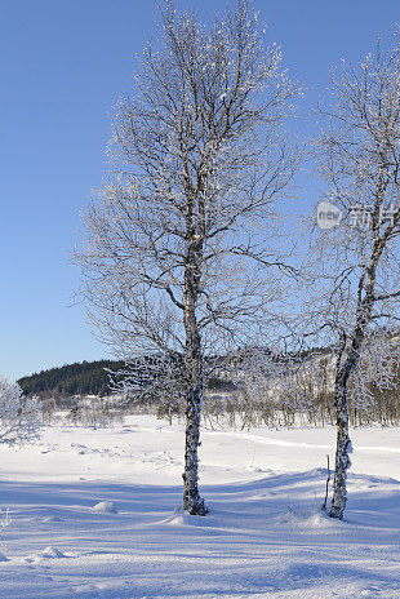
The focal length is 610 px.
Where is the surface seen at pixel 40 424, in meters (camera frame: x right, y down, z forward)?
(-7.69, 5.87, 29.97)

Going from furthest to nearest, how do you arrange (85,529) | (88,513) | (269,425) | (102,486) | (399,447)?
(269,425)
(399,447)
(102,486)
(88,513)
(85,529)

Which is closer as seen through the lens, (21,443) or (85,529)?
(85,529)

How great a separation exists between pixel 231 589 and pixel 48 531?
20.1ft

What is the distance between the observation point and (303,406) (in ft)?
44.6

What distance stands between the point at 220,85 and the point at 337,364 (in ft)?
20.6

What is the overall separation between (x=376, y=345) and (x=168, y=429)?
2841 inches

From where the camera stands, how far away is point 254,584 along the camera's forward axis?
5287 millimetres

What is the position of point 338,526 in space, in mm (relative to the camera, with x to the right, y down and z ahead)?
(2549, 4115, 12011)

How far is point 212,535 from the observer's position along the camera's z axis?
10080 mm

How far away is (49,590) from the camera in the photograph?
16.4 ft

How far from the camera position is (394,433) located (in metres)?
57.2

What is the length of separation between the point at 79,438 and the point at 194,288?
58.7 metres

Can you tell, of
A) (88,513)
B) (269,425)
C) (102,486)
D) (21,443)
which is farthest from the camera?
(269,425)

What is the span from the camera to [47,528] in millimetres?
10732

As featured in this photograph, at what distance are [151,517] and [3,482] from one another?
1408 centimetres

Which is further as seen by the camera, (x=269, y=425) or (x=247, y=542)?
(x=269, y=425)

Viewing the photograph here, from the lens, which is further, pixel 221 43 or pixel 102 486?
pixel 102 486

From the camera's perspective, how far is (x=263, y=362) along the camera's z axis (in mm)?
12474

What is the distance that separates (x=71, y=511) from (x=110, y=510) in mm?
1050

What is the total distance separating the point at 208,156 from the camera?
12033mm

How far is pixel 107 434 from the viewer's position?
74429 millimetres

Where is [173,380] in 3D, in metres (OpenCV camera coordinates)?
(-0.54, 1.57, 12.44)
